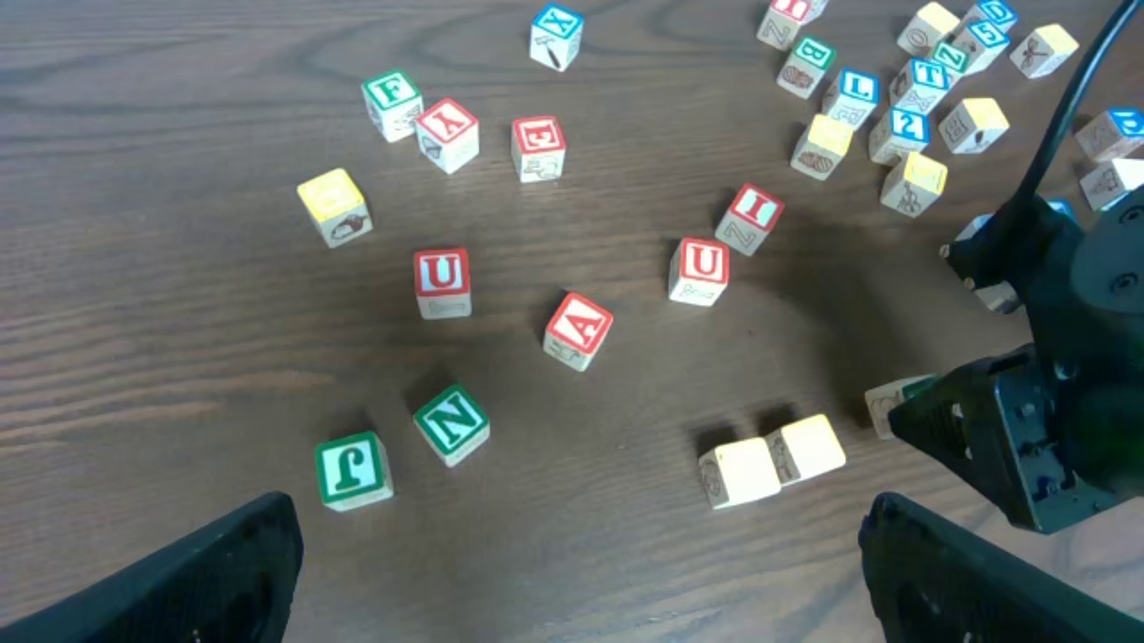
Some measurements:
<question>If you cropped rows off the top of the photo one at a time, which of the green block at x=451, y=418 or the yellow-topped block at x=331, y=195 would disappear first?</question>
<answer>The yellow-topped block.</answer>
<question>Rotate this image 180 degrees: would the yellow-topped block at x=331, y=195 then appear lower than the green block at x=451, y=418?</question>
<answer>Yes.</answer>
